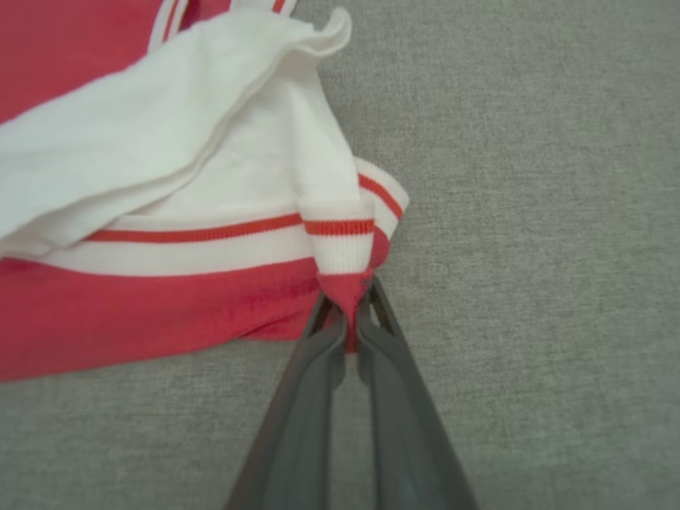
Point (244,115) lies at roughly 98 mm from the camera.
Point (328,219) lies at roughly 85 mm from the camera.
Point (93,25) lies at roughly 134 mm from the camera.
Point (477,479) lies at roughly 98 mm from the camera.
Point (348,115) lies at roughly 131 mm from the camera.
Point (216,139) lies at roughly 96 mm from the camera.
